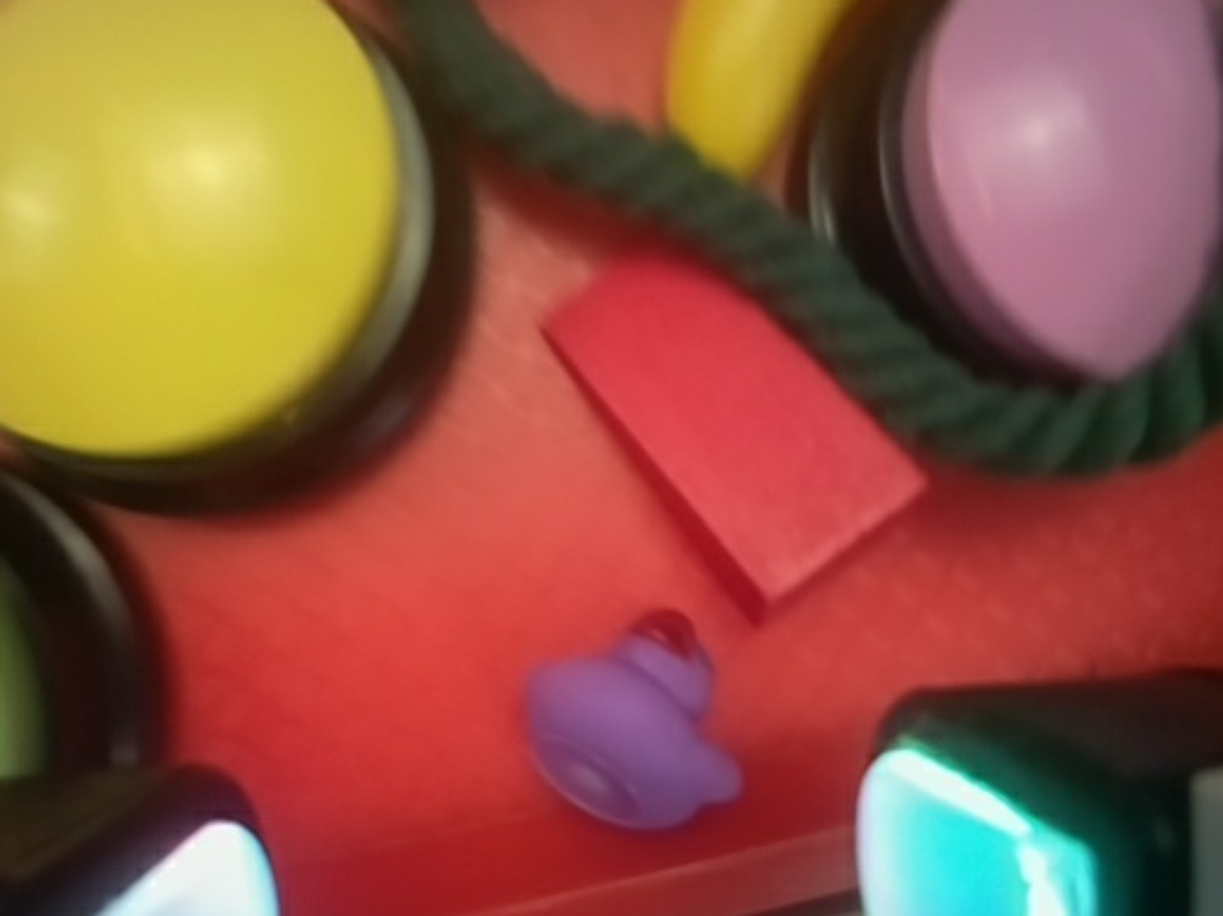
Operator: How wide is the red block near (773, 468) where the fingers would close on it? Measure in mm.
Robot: About 30 millimetres.
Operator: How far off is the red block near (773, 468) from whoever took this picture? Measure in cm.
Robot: It's roughly 12 centimetres from the lens.
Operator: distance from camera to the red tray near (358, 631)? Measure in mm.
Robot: Approximately 131 millimetres.
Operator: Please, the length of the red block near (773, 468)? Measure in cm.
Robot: Around 6 centimetres long.
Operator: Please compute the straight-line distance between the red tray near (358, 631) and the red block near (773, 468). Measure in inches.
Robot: About 3 inches, straight-line.
